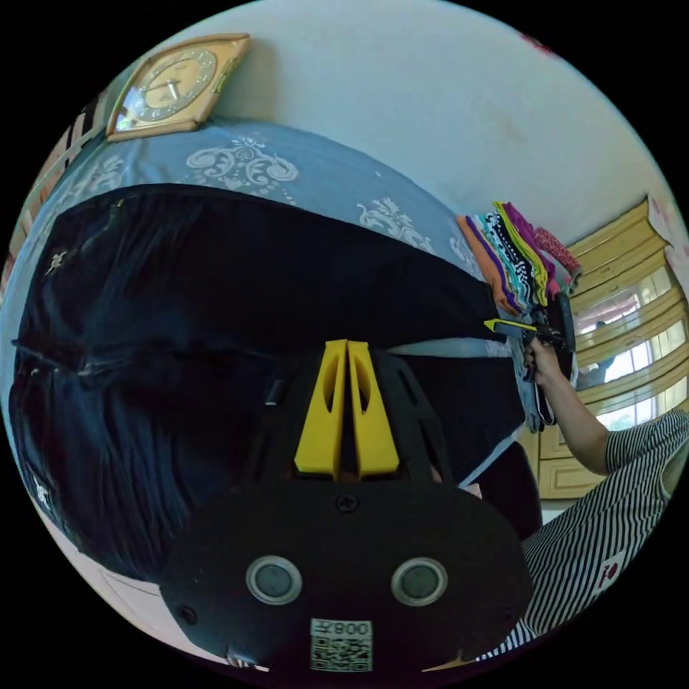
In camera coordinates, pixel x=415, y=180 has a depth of 0.603m.
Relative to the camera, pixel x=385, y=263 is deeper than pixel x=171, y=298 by 0.183m.
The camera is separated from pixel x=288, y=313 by 0.231m.
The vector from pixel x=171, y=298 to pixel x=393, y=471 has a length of 0.242m.
